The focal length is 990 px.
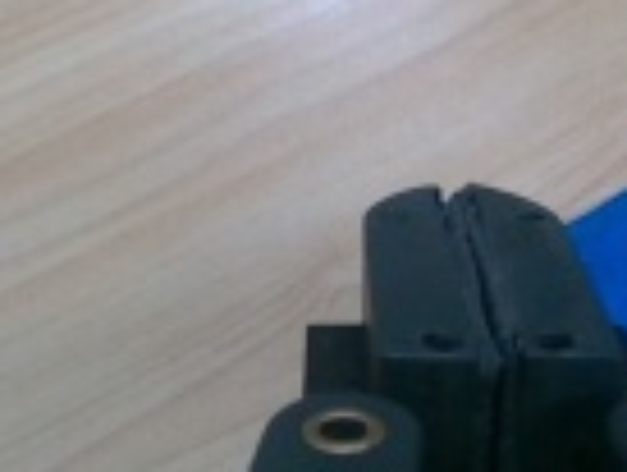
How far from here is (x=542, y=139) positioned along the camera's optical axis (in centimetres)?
25.9

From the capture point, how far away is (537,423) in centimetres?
8.3

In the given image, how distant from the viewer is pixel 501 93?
268 millimetres

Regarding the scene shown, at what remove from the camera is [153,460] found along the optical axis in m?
0.208

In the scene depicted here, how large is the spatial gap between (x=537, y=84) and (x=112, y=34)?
0.119 meters

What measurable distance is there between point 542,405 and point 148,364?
0.488 ft

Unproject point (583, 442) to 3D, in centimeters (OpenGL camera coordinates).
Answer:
(2.2, -1.7, -8.1)

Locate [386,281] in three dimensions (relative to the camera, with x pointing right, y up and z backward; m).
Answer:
(0.007, -0.004, -0.098)

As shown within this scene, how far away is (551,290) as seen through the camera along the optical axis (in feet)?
0.308

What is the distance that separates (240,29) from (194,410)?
0.382 ft

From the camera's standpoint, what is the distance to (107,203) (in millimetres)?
245

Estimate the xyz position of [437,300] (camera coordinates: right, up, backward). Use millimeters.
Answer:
(12, -6, -93)

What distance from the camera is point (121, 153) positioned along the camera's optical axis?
254 mm

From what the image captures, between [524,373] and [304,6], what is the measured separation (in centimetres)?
21.9

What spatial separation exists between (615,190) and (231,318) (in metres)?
0.103

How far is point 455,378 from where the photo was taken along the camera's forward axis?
8.3 centimetres

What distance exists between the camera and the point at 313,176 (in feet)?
0.824

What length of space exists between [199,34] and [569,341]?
8.30 inches
